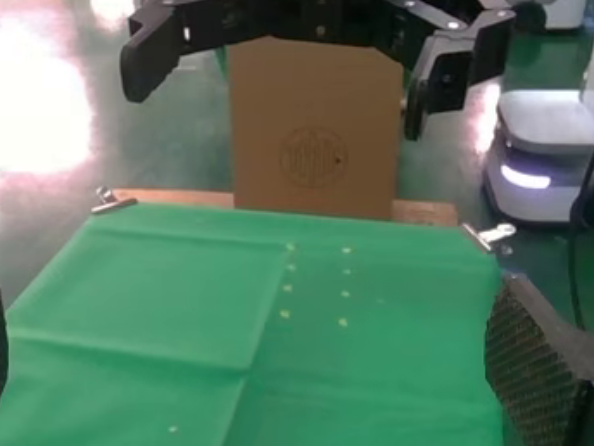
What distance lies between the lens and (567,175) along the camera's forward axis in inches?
98.54

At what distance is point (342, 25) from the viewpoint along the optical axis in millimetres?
347

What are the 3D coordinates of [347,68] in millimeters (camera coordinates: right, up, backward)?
(113, 364, -1834)

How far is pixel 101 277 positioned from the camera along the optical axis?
100.8cm

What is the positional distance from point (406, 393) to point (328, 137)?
45.86 inches

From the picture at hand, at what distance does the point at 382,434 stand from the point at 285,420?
0.327ft

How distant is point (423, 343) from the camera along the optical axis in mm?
914

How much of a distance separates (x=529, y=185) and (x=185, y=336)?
1.856 metres

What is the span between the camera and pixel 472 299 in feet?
3.290

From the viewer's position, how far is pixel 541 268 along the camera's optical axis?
7.917ft

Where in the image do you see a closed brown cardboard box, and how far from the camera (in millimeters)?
[316, 142], 1935 millimeters

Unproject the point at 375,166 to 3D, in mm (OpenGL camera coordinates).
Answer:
(192, 141, -1970)

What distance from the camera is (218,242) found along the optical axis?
3.568ft

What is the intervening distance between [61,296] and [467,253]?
1.858 ft

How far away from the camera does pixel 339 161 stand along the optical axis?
1.963 metres
